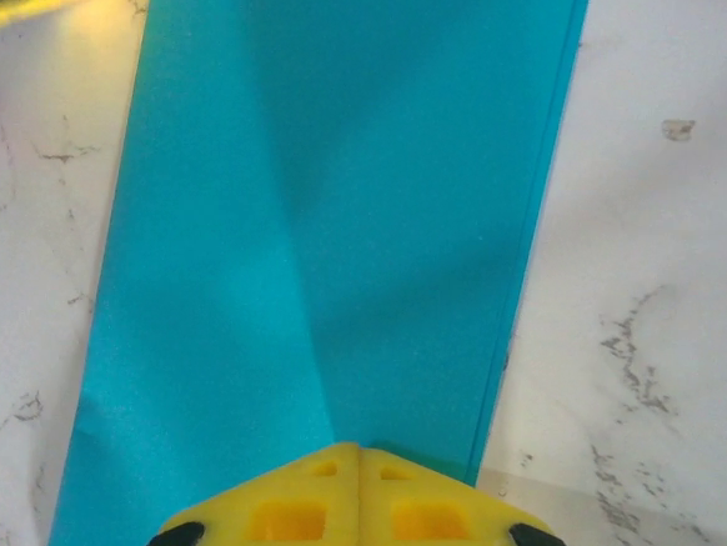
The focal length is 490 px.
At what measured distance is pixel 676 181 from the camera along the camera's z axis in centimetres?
7.2

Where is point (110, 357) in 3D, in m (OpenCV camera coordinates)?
(-0.063, 0.021, 0.120)

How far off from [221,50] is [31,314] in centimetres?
8.9

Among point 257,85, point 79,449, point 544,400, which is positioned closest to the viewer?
point 544,400

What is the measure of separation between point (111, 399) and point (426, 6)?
0.113 meters

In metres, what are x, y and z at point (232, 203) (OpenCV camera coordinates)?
(-0.028, -0.015, 0.105)

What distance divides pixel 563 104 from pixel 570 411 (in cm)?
4.9

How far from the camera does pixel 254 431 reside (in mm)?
103

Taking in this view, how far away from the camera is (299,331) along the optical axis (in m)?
0.098

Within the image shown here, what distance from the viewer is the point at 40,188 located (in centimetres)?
13.2

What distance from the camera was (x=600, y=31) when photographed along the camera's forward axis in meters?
0.077

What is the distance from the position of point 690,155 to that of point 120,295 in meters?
0.119

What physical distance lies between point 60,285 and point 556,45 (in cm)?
12.8

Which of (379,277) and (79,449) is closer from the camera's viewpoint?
(379,277)

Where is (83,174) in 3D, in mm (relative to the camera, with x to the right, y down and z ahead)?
(-72, -25, 125)

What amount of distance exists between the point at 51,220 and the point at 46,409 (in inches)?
2.01

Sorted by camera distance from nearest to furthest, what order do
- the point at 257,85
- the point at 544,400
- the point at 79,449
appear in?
the point at 544,400
the point at 257,85
the point at 79,449

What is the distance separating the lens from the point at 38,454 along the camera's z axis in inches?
5.20

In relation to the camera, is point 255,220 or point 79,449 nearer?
point 255,220

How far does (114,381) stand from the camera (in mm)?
120

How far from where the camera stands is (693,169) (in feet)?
0.234

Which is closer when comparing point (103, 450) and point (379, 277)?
point (379, 277)

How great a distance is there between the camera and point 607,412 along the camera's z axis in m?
0.076
